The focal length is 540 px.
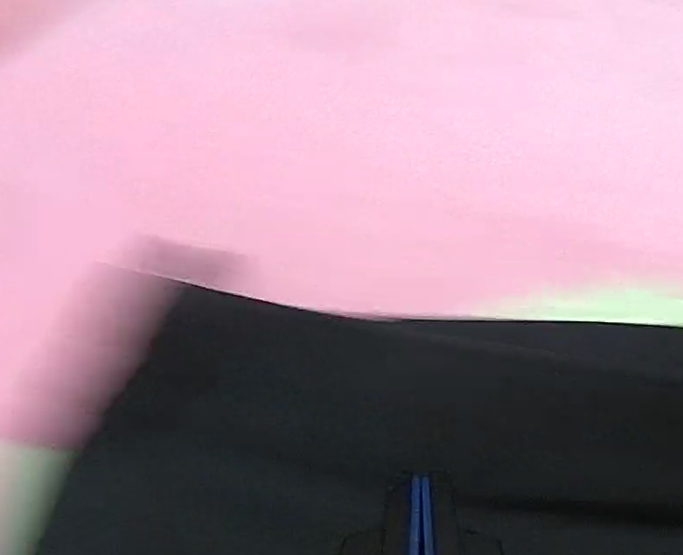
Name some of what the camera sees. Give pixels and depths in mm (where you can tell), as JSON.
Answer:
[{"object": "pink bed sheet", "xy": [429, 93]}, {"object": "large black garment", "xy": [604, 452], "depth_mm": 109}]

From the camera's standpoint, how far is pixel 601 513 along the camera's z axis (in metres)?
0.102

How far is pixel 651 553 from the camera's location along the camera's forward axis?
0.093 metres

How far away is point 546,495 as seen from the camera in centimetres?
10.7

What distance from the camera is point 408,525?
8.3 cm

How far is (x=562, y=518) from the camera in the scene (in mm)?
104

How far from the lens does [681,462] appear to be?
10.3 cm
